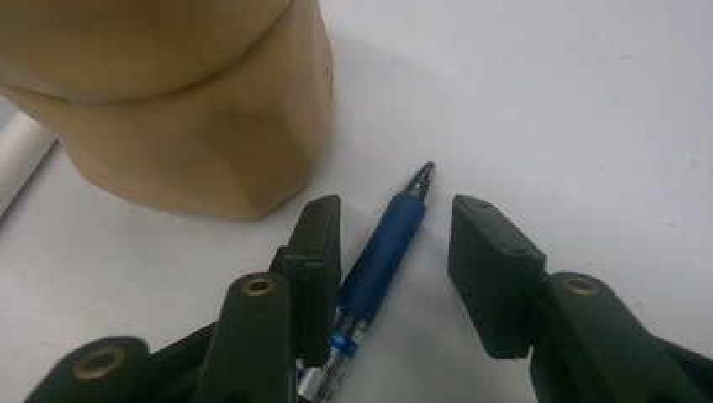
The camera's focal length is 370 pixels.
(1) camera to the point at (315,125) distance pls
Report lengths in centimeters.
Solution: 10.6 centimeters
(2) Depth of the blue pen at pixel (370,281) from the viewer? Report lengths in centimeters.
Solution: 9.9 centimeters
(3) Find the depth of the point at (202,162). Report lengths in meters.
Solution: 0.082 meters
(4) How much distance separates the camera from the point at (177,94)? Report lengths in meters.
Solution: 0.064 meters
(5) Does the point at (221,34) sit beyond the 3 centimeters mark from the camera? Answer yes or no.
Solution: yes
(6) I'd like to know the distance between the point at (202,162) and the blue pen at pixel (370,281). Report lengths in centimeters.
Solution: 5.2 centimeters
